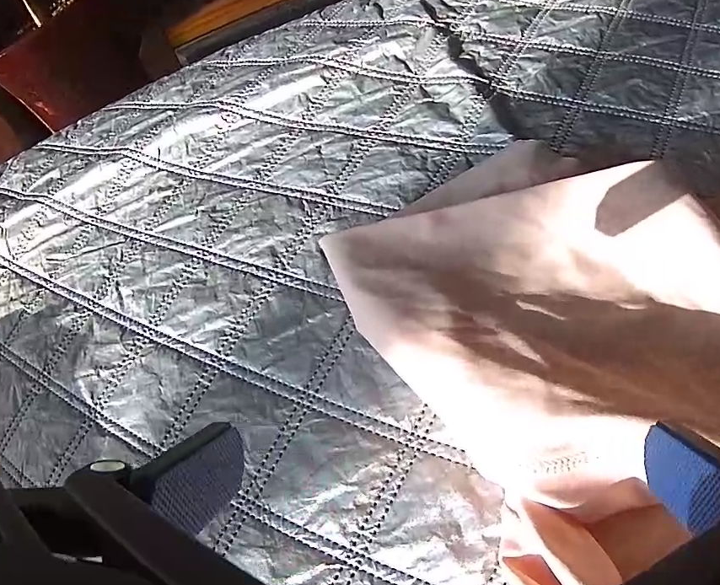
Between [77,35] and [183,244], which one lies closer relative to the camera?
[183,244]

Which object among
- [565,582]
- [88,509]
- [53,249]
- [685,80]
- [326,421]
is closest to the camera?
[88,509]

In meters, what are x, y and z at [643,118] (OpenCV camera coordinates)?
(0.145, -0.091, 0.292)

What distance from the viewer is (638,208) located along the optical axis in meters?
0.223

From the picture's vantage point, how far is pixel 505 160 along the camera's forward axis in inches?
11.29

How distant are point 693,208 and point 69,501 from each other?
0.739 feet

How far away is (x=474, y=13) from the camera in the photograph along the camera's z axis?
14.97 inches

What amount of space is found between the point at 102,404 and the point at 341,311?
0.418ft

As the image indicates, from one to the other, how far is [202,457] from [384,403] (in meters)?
0.132

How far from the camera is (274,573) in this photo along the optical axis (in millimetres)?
215

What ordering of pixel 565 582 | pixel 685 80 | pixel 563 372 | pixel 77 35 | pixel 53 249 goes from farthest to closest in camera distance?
pixel 77 35
pixel 53 249
pixel 685 80
pixel 563 372
pixel 565 582

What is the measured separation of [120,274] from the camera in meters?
0.334

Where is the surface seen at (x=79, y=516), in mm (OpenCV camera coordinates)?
(-45, 34, 87)

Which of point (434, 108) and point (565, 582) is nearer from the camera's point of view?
point (565, 582)

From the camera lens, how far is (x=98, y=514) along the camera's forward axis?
3.27 inches

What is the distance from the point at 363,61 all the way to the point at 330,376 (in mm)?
213

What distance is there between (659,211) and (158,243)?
0.258 meters

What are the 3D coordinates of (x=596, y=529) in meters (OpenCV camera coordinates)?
(0.073, 0.076, 0.180)

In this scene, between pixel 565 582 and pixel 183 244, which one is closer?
pixel 565 582

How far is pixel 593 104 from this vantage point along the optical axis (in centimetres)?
30.7

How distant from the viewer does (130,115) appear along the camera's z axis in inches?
16.73

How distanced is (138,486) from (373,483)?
0.451ft

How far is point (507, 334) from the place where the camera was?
214 mm
